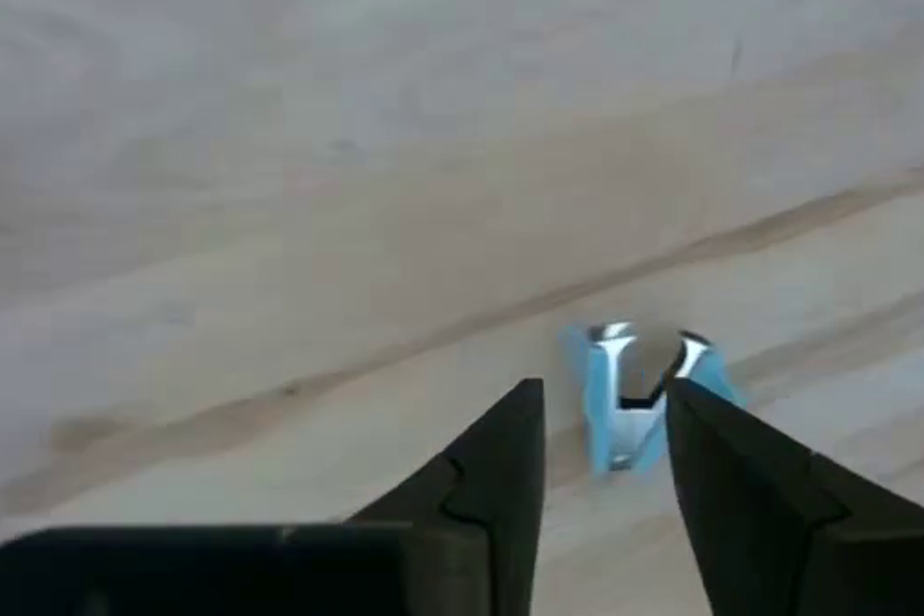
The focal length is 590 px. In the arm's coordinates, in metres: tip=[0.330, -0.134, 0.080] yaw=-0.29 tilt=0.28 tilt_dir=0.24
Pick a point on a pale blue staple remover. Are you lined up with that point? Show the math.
Pale blue staple remover: at (625, 408)
Where the gripper would land: (518, 303)
Offset right in the image ≈ 0.032 m
Offset up in the image ≈ -0.033 m
Image right, in the arm's axes = (cos(yaw), sin(yaw)) = (cos(-0.29), sin(-0.29)) = (0.958, -0.286)
Image up, in the arm's axes = (-sin(yaw), cos(yaw)) = (0.286, 0.958)
Move = offset right × image right + offset up × image up = 0.032 × (0.958, -0.286) + (-0.033) × (0.286, 0.958) = (0.021, -0.041) m
New position = tip + move = (0.330, -0.134) + (0.021, -0.041) = (0.351, -0.175) m
Distance to move = √(0.021² + (-0.041)²) = 0.046 m
Lined up (within 0.02 m)? 0.046 ≥ 0.02, so no
